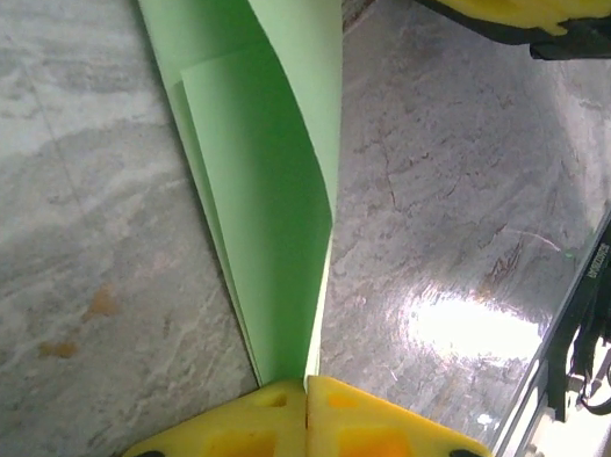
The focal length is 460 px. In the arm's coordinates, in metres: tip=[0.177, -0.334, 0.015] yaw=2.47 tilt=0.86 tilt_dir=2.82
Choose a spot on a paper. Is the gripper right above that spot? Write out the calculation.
Paper: pixel (243, 27)
Going straight down, the gripper lands at: (289, 397)
Offset right in the picture ≈ -0.014 m
Offset up in the picture ≈ 0.071 m
Picture right, in the arm's axes = (cos(yaw), sin(yaw)) = (cos(2.47), sin(2.47)) = (-0.783, 0.622)
Picture up, in the arm's axes = (-sin(yaw), cos(yaw)) = (-0.622, -0.783)
Move = offset right · picture right + offset up · picture up = -0.014 · (-0.783, 0.622) + 0.071 · (-0.622, -0.783) = (-0.033, -0.064) m
Goal = tip + move = (0.177, -0.334) + (-0.033, -0.064) = (0.144, -0.398) m
Distance to move = √((-0.033)² + (-0.064)²) = 0.072 m
Lined up (within 0.02 m)? 0.072 ≥ 0.02, so no
